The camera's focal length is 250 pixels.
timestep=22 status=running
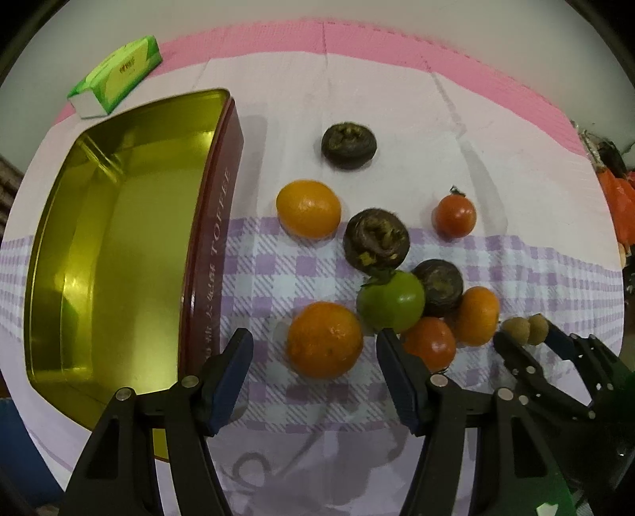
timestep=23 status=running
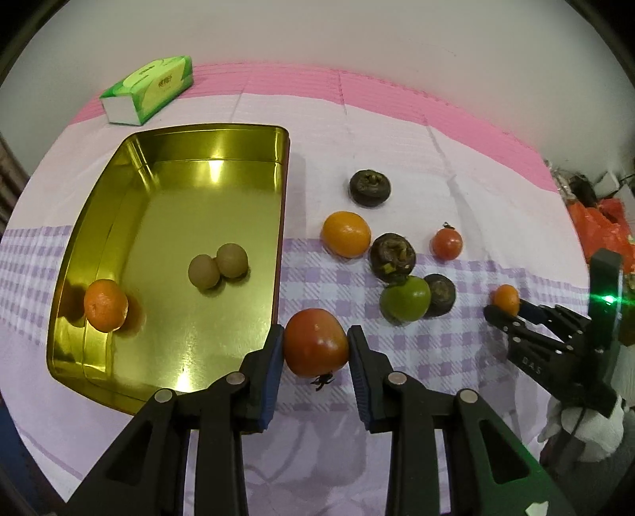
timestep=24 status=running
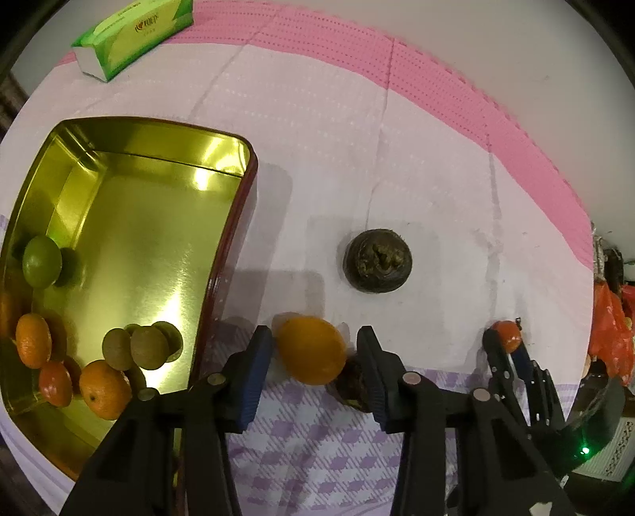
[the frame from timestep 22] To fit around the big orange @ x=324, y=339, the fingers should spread 3.9 cm.
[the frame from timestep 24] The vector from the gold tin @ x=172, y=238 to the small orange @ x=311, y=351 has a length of 10.8 cm.
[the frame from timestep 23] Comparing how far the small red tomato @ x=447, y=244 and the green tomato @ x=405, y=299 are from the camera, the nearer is the green tomato.
